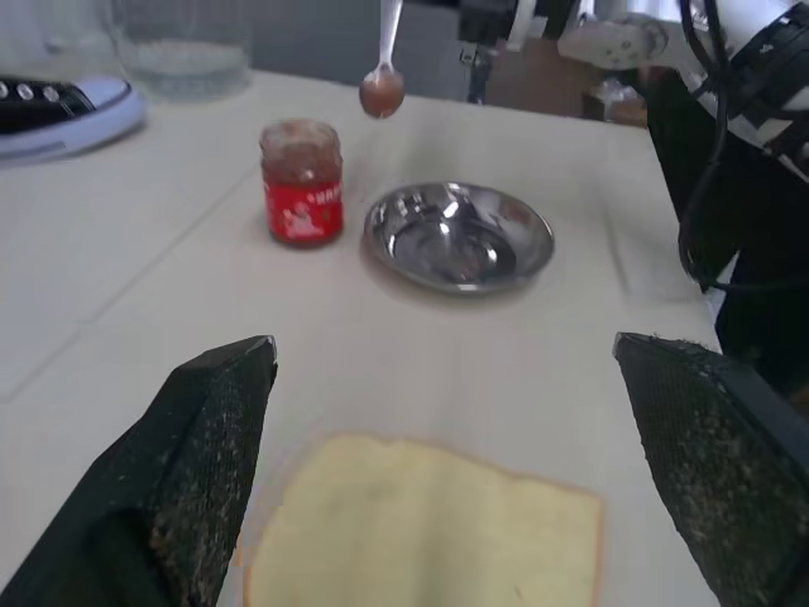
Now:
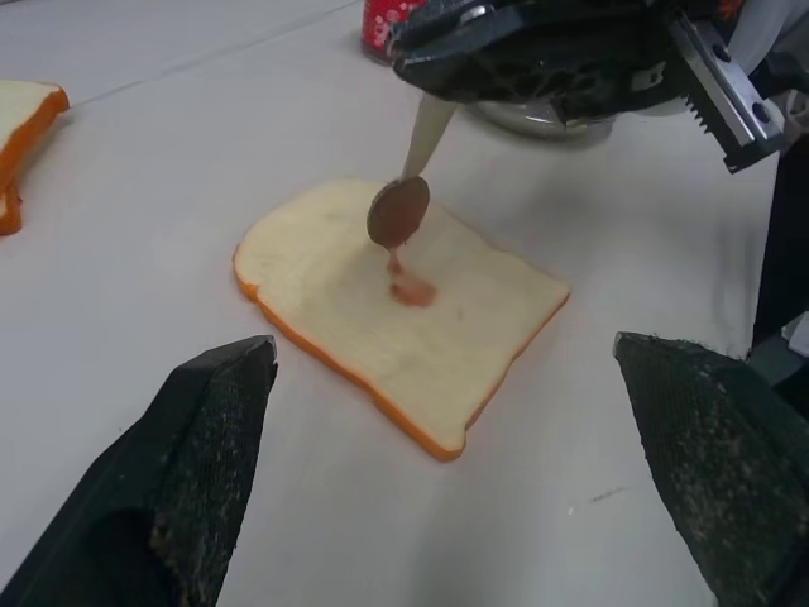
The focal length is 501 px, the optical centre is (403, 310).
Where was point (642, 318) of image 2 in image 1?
hidden
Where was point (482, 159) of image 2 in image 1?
[441, 343]
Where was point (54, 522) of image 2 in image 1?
on the gripper
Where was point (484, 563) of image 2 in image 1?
out of view
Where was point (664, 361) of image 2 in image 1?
on the gripper
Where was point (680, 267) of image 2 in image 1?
hidden
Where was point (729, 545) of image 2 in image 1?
on the gripper
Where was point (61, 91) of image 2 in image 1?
out of view
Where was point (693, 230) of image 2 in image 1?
hidden
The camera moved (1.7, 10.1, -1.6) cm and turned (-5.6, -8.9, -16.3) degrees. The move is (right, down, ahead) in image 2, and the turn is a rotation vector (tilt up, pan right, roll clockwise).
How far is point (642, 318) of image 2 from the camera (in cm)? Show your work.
Same point in image 1: hidden, so can't triangulate
Estimated depth ~ 25.0 cm
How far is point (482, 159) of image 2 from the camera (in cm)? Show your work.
Same point in image 1: (441, 343)
Lens distortion: small
Without the rotation = (441, 343) rotated by (5.6, 8.9, 16.3) degrees = (515, 315)
Parallax in y = 315 - 159 = 156 px
Pixels from centre = 315 - 310 = 5 px
Depth = (focal length * move down - pixels from centre * move ahead) / parallax = (501 * 10.1 - 5 * (-1.6)) / 156 = (5060.1 - (-8)) / 156 = 5068.1 / 156 = 32.5 cm
